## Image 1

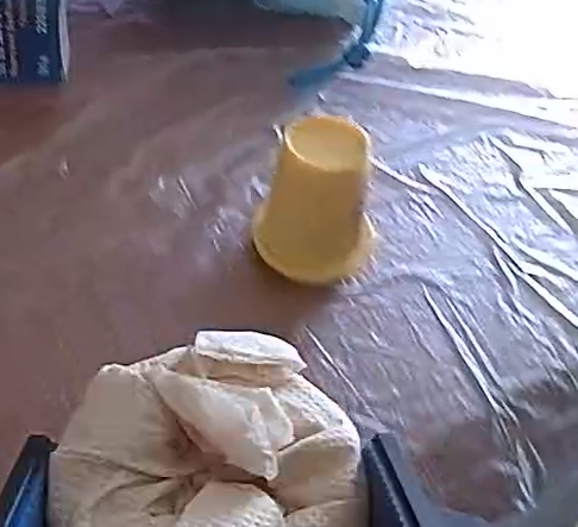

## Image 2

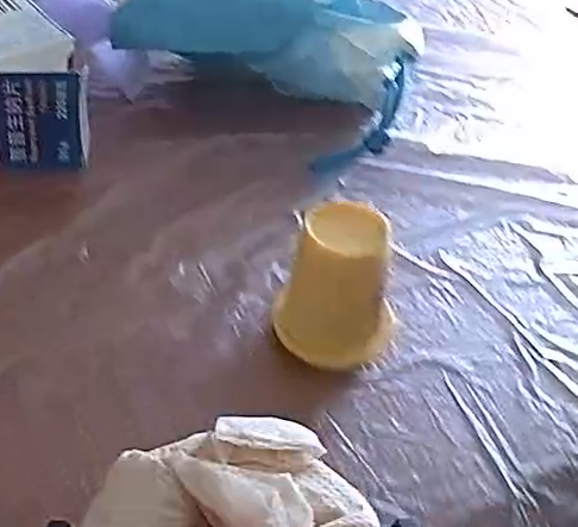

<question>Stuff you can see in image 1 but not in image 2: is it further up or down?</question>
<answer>down</answer>
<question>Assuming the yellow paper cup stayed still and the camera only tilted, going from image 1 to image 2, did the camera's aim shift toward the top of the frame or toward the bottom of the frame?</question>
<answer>toward the top of the frame</answer>
